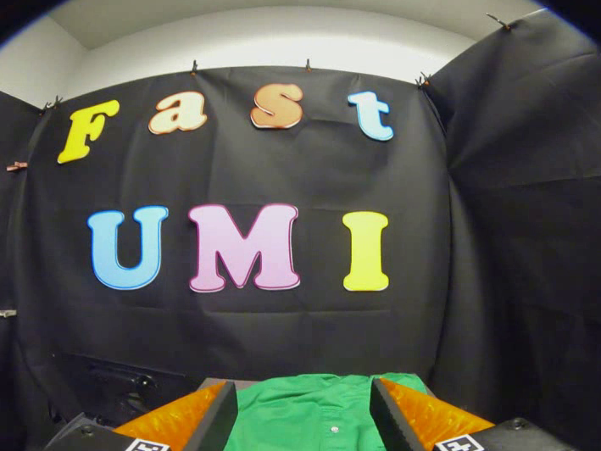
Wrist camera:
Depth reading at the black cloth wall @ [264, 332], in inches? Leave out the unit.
32
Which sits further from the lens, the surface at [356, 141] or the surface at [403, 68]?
surface at [403, 68]
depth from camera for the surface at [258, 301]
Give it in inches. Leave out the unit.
33
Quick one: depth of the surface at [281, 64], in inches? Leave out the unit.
42
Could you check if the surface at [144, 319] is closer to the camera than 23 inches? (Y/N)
N
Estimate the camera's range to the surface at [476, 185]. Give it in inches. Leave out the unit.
35
